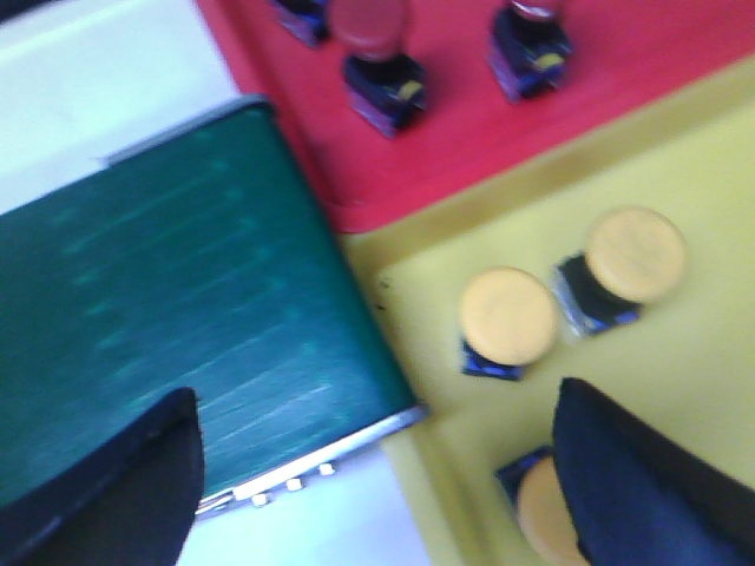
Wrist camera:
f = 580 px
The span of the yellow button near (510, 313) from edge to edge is 1.5 in.
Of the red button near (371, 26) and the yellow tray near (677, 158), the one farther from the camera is the yellow tray.
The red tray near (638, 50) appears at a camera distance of 13.2 in.
